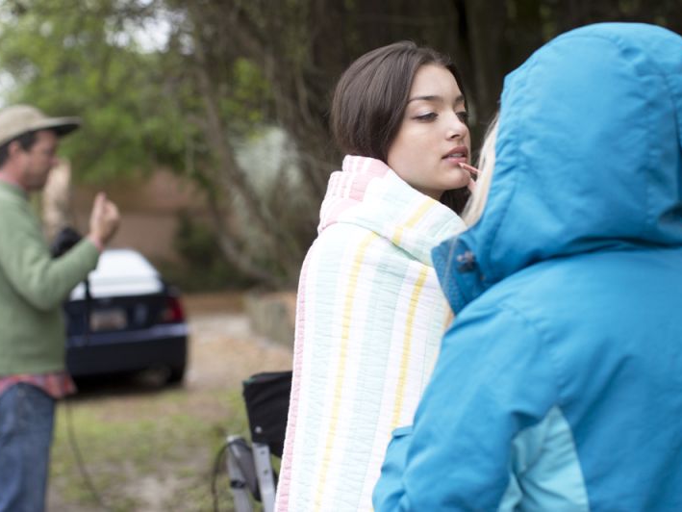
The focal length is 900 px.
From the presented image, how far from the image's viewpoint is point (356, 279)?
1.76m

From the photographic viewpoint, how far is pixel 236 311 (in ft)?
61.8

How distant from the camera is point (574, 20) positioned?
3.94 m

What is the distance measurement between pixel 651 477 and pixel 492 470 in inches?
9.8

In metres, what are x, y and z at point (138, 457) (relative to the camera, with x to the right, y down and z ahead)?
(-1.52, 1.52, 6.73)

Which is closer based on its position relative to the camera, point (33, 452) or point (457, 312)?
point (457, 312)

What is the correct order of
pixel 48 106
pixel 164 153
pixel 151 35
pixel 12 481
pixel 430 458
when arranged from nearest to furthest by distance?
pixel 430 458 → pixel 12 481 → pixel 151 35 → pixel 48 106 → pixel 164 153

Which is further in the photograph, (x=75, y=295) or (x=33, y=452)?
(x=75, y=295)

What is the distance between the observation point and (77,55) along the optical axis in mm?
6971

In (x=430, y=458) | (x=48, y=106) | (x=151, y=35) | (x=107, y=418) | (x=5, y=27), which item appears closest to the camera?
(x=430, y=458)

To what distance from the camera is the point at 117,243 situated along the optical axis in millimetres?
22846

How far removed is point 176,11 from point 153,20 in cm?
30

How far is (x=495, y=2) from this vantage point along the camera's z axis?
4196mm

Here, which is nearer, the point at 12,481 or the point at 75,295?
the point at 12,481

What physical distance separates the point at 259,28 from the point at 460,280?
3103 millimetres

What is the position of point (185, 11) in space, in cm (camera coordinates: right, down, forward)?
(-78, -123, 450)

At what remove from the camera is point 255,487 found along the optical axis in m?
2.44

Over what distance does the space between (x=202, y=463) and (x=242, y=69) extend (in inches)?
115

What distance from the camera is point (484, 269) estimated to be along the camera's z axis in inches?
55.2

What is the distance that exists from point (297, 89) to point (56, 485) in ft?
11.6

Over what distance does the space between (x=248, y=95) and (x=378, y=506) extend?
13.0 feet

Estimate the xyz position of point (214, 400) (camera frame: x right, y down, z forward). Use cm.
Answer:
(-128, 146, 902)

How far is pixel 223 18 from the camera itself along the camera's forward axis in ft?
13.7
